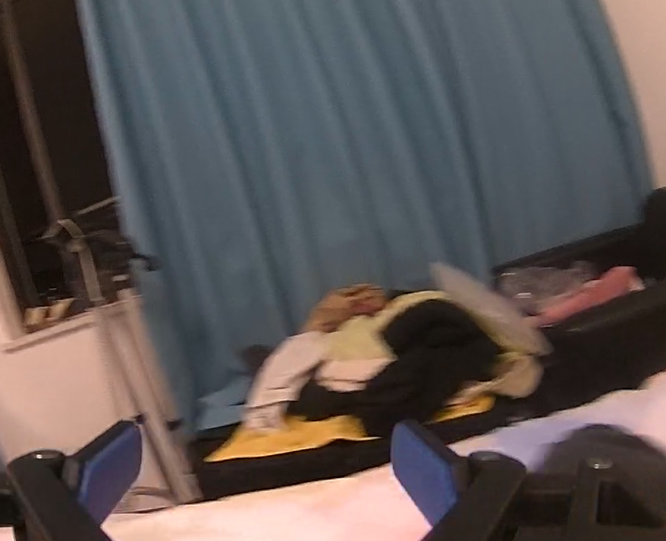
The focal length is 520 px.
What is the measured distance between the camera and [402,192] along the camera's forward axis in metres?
1.559

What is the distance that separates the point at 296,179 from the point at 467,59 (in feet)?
2.183

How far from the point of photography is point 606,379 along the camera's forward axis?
878mm

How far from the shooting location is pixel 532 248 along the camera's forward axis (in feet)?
5.173

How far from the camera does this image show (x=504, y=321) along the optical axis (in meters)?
1.177

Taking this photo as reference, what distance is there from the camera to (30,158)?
67.92 inches

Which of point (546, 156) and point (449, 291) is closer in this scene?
point (449, 291)

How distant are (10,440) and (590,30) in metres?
2.691

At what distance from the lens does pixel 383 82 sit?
1494mm

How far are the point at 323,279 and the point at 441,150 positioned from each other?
0.541 meters

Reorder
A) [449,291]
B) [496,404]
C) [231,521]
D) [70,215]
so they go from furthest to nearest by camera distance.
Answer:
1. [70,215]
2. [449,291]
3. [496,404]
4. [231,521]

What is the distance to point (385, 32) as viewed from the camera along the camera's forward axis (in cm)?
148.4

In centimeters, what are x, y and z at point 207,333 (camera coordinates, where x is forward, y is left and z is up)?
(158.7, 39.4, -19.7)

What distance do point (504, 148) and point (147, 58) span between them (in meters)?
1.158

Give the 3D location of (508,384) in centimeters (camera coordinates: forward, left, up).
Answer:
(107.7, -39.2, -24.3)

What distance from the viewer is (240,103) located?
5.002 ft

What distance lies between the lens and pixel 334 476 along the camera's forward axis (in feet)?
3.494

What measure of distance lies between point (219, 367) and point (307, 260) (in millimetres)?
442

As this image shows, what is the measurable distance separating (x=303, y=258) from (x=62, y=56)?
3.984 ft

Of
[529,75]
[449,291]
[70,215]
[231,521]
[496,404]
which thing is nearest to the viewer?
[231,521]

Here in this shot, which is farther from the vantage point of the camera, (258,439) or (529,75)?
(529,75)

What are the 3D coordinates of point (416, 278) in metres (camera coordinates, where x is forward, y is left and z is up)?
(1.590, -0.260, -0.024)

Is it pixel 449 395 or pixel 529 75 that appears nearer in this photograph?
pixel 449 395
